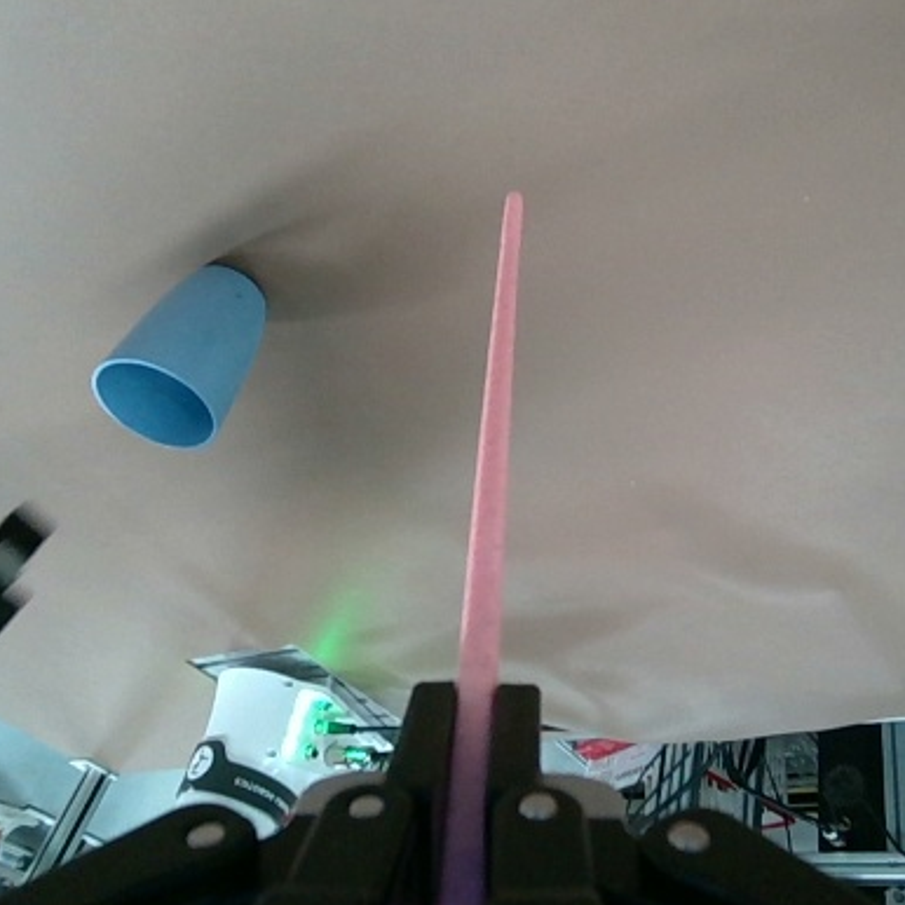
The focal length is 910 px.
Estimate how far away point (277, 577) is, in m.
0.895
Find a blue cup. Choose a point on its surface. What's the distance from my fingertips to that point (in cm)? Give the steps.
Where the fingertips would meet: at (480, 739), depth ~ 16.4 cm
Blue cup: at (184, 357), depth ~ 52.6 cm
Forward = object depth - fingertip depth = 52.6 - 16.4 = 36.2 cm
Right of the fingertips ~ -19.6 cm
Down from the fingertips ~ -9.0 cm
Total distance = sqrt(forward**2 + right**2 + down**2) = sqrt(36.2**2 + (-19.6)**2 + (-9.0)**2) = 42.1 cm
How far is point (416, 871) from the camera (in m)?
0.122
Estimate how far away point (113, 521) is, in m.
0.877
